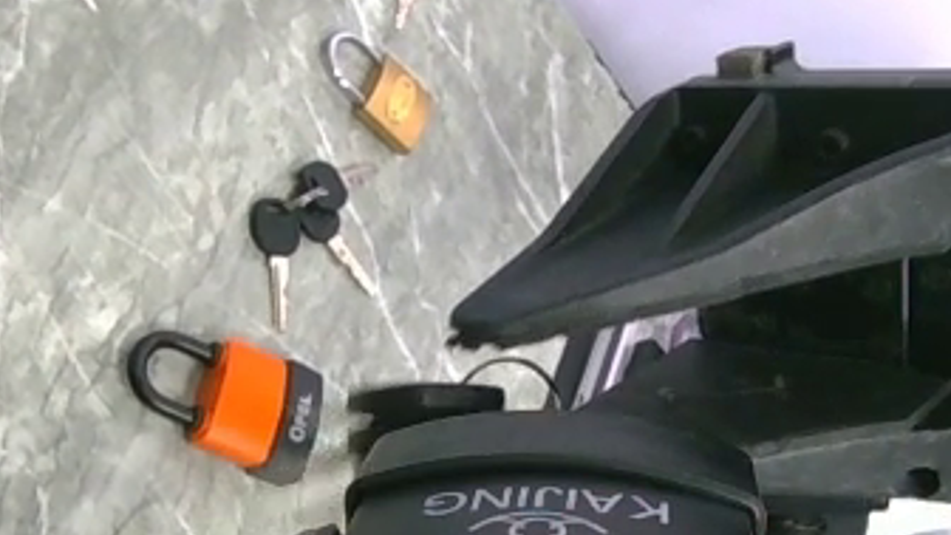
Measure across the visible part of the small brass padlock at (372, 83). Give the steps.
Real size ≈ 5.7 cm
Endpoints: (328, 39), (420, 131)
Apparent size = √((420 - 328)² + (131 - 39)²) = 130 px
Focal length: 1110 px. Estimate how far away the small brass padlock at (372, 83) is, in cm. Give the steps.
Distance = focal length × real size / apparent size = 1110 × 5.7 / 130 = 48.7 cm
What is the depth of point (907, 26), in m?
0.661
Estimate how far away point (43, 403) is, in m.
0.366
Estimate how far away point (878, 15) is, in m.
0.659
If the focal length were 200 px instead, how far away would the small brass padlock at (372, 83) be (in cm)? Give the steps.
Distance = focal length × real size / apparent size = 200 × 5.7 / 130 = 8.8 cm
